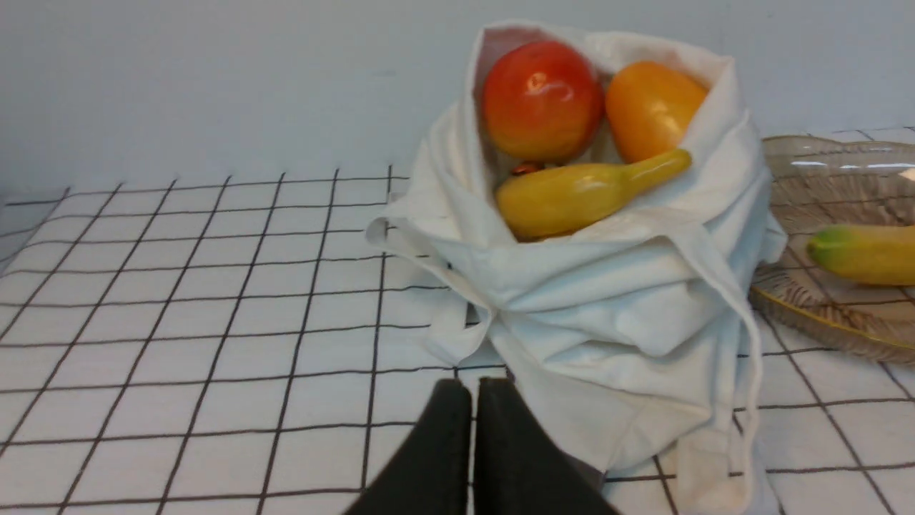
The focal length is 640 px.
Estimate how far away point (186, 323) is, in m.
0.406
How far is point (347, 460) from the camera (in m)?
0.318
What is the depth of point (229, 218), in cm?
51.0
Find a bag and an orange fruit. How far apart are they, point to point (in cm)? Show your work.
Bag: pixel (617, 322), depth ≈ 32.9 cm
Orange fruit: pixel (655, 97), depth ≈ 36.2 cm
Gap across the image ≈ 12.7 cm
Depth gap = 36.2 − 32.9 = 3.3 cm
Total distance = √(gap across the image² + depth gap²) = √(12.7² + 3.3²) = 13.1 cm
